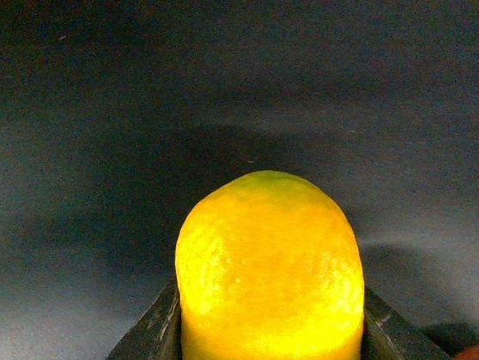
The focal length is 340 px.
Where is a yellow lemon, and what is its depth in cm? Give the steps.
Location: (269, 291)
Edge pixels: (178, 291), (363, 291)
Size in the image = 363 - 178 = 185 px
Physical size ≈ 4.4 cm
Depth = focal length × physical size / size in the image = 340 × 4.4 / 185 = 8.1 cm
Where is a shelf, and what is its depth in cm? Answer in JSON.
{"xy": [217, 104], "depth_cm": 13.7}
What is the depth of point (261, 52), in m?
0.138
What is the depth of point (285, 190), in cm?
8.4
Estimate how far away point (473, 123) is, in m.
0.144
